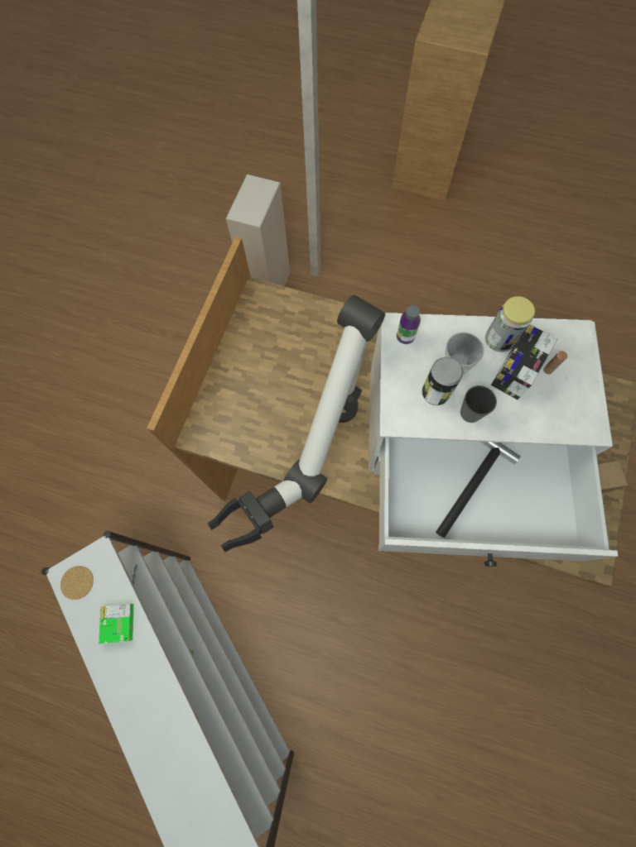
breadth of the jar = 69mm
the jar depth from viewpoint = 1088mm
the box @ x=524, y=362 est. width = 72mm
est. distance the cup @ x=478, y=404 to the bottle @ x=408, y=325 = 238mm
